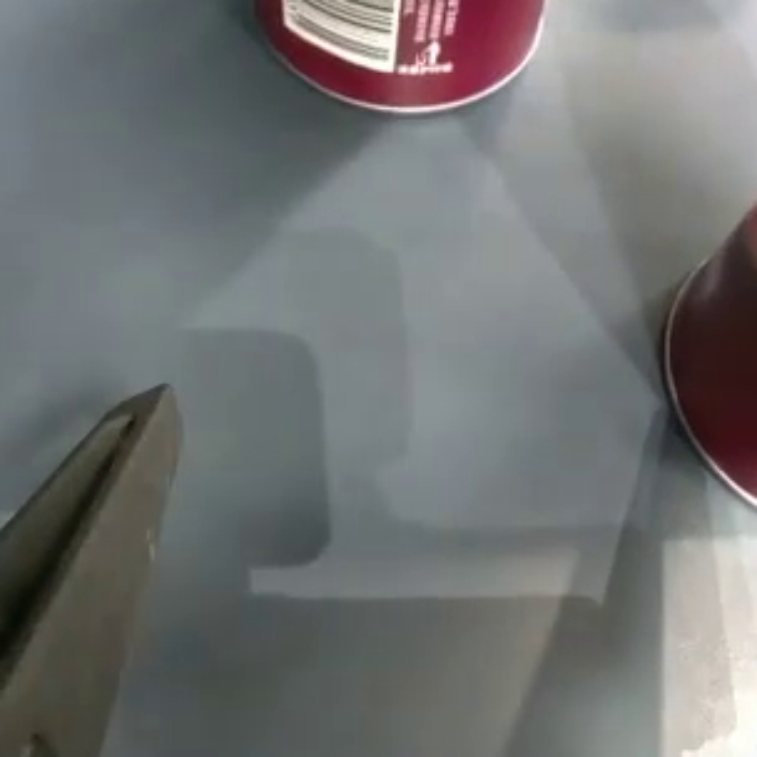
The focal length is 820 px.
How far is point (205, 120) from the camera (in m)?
0.176
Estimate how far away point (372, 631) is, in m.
0.145
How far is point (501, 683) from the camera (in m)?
0.144
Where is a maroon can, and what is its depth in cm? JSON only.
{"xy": [407, 53], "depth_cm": 16.3}
